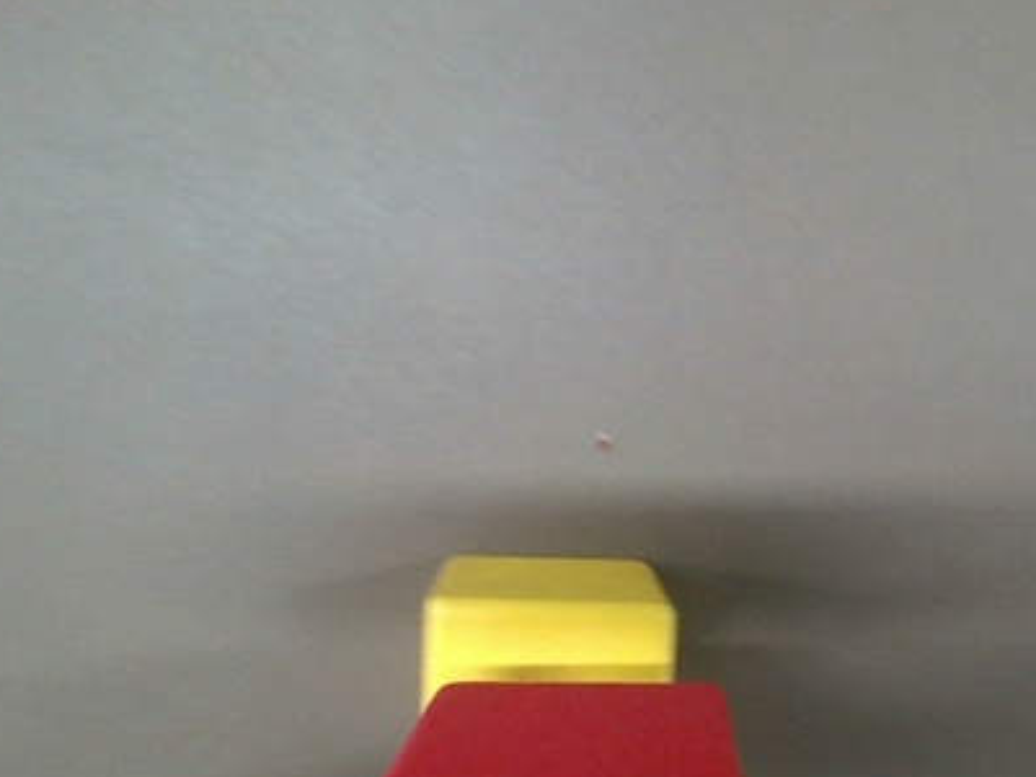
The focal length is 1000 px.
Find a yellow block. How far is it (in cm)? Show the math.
Location: (505, 620)
Edge pixels: (425, 633), (672, 607)
Size in pixels = √((672 − 425)² + (633 − 607)²) = 248 px
Physical size ≈ 5.1 cm
Depth = focal length × physical size / size in pixels = 1000 × 5.1 / 248 = 20.6 cm
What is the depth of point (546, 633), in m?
0.207
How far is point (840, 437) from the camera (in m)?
0.250
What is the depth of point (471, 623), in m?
0.206
